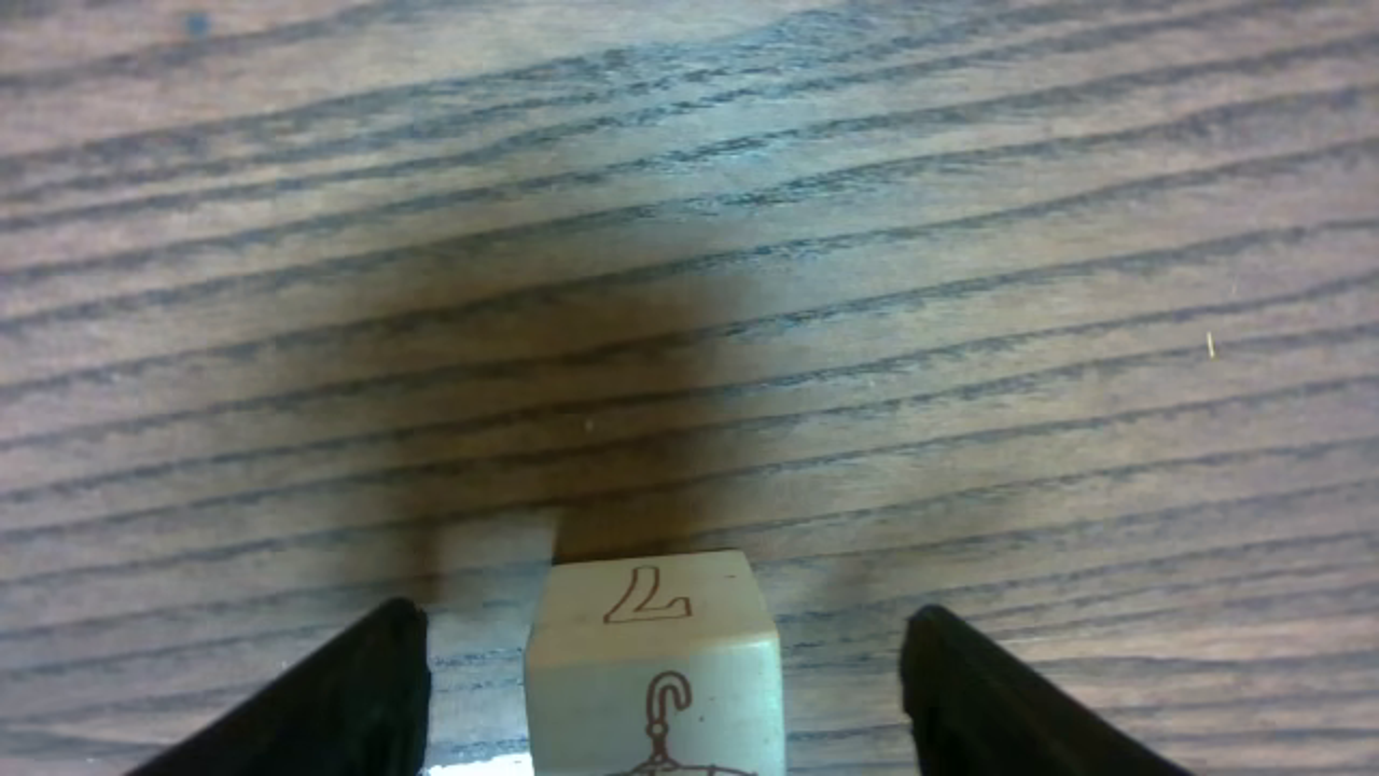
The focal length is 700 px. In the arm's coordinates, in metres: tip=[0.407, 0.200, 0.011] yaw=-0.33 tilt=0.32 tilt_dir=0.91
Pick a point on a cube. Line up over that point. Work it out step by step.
Cube: at (653, 647)
Spot straight below the gripper: (681, 641)
Error right in the image ≈ -0.004 m
Error up in the image ≈ 0.007 m
Image right, in the arm's axes = (cos(yaw), sin(yaw)) = (cos(-0.33), sin(-0.33)) = (0.946, -0.324)
Image up, in the arm's axes = (-sin(yaw), cos(yaw)) = (0.324, 0.946)
Move = error right · image right + error up · image up = -0.004 · (0.946, -0.324) + 0.007 · (0.324, 0.946) = (-0.002, 0.008) m
Target = tip + move = (0.407, 0.200) + (-0.002, 0.008) = (0.405, 0.208) m
Length of the move = √((-0.002)² + 0.008²) = 0.008 m
Already lined up (within 0.02 m)? 0.008 < 0.02, so yes
